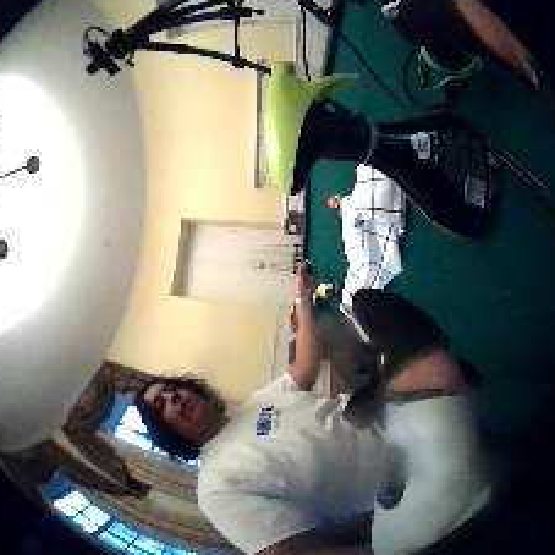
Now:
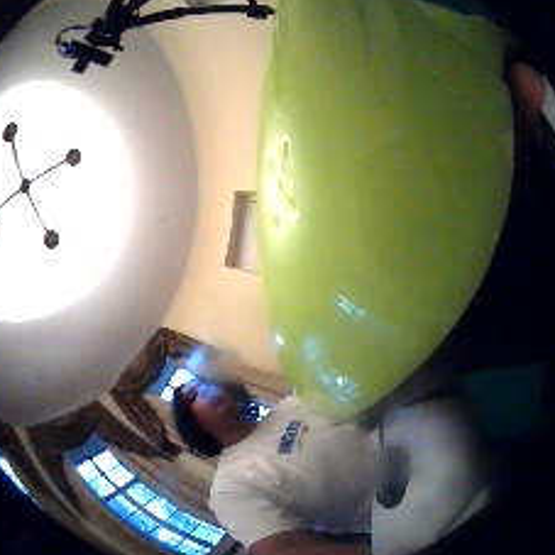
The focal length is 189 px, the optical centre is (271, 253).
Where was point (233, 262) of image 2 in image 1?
[178, 290]
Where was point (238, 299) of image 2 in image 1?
[186, 327]
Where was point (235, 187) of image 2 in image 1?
[182, 214]
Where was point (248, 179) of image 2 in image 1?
[196, 207]
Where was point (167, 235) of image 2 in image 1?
[111, 260]
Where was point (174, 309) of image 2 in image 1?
[119, 339]
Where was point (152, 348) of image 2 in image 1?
[99, 383]
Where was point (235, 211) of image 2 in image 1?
[182, 238]
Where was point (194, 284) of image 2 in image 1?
[139, 314]
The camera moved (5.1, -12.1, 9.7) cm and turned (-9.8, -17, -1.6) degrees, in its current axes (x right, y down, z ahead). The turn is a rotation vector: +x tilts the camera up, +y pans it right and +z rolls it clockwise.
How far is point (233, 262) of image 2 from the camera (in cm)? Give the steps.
Same point in image 1: (178, 290)
Lens distortion: too large to triangulate
Depth ≈ 369.4 cm
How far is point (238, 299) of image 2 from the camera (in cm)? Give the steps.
Same point in image 1: (186, 327)
Lens distortion: too large to triangulate
Depth ≈ 310.5 cm
